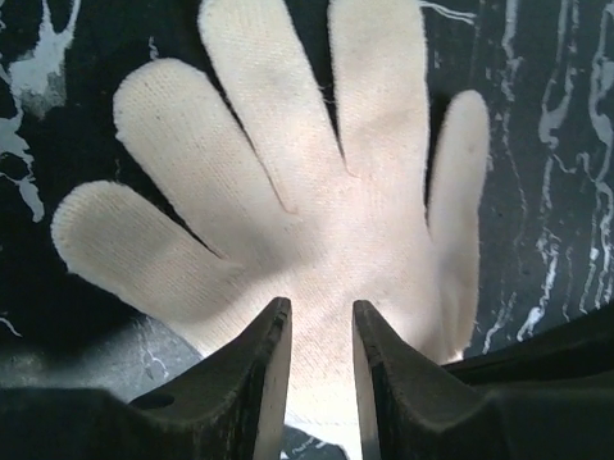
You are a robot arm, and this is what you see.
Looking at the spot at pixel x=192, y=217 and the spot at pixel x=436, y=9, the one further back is the spot at pixel x=436, y=9.
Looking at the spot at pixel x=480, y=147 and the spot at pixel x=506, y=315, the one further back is the spot at pixel x=506, y=315.
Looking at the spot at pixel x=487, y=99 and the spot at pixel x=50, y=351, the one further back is the spot at pixel x=487, y=99.
